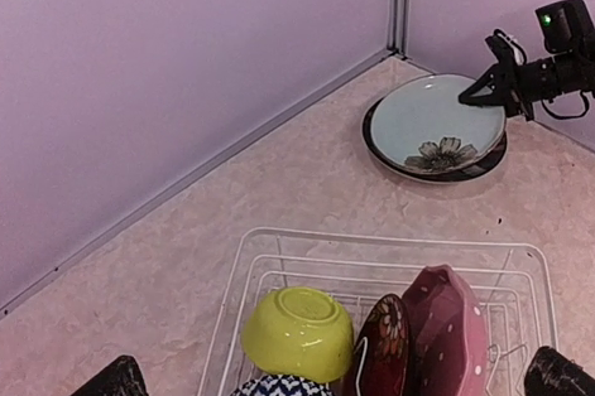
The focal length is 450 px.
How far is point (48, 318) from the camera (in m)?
0.480
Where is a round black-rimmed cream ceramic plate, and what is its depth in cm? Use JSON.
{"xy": [423, 131], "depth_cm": 64.2}
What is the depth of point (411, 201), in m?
0.616
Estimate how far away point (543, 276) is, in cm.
51.3
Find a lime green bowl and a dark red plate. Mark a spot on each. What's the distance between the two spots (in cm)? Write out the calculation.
Lime green bowl: at (297, 333), depth: about 36.5 cm
Dark red plate: at (373, 386), depth: about 34.7 cm
Offset in the image plane: about 7.8 cm
Depth offset = 36.5 - 34.7 = 1.8 cm
Total distance = sqrt(offset in the image plane^2 + depth offset^2) = sqrt(7.8^2 + 1.8^2) = 8.0 cm
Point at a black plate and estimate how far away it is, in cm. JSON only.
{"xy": [488, 163], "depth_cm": 60.0}
